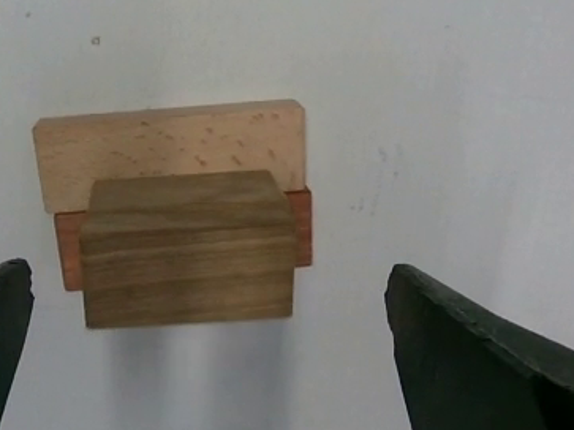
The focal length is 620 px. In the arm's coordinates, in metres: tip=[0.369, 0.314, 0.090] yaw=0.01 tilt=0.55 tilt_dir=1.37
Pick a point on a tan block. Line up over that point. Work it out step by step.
Tan block: pixel (196, 248)
Spot straight below the gripper: (202, 249)
Gap right in the picture ~ -0.001 m
Gap up in the picture ~ 0.000 m
Picture right, in the arm's axes = (cos(yaw), sin(yaw)) = (cos(0.01), sin(0.01)) = (1.000, 0.010)
Picture up, in the arm's axes = (-sin(yaw), cos(yaw)) = (-0.010, 1.000)
Move = gap right * picture right + gap up * picture up = -0.001 * (1.000, 0.010) + 0.000 * (-0.010, 1.000) = (-0.001, 0.000) m
Target = tip + move = (0.369, 0.314) + (-0.001, 0.000) = (0.368, 0.314) m
Length of the move = sqrt((-0.001)**2 + 0.000**2) = 0.001 m
Lined up before moving (within 0.02 m)? 0.001 < 0.02, so yes
